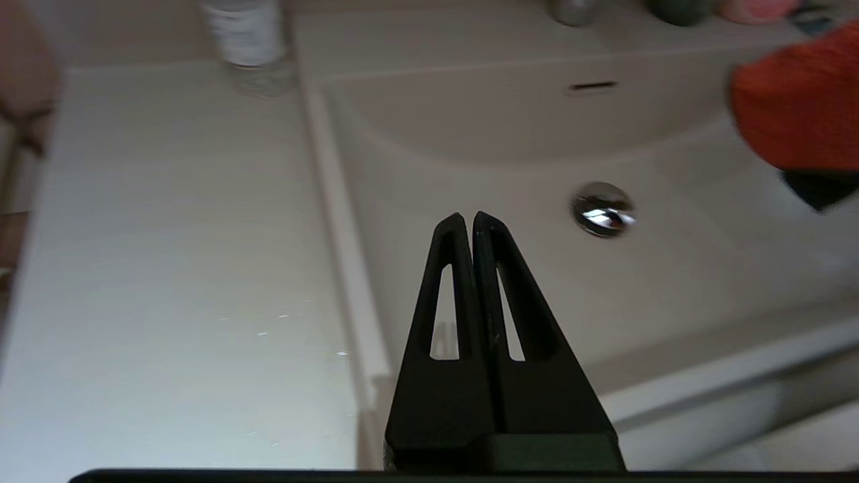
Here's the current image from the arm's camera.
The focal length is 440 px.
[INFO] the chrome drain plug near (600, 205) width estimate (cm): 6.8
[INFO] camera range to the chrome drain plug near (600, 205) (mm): 476
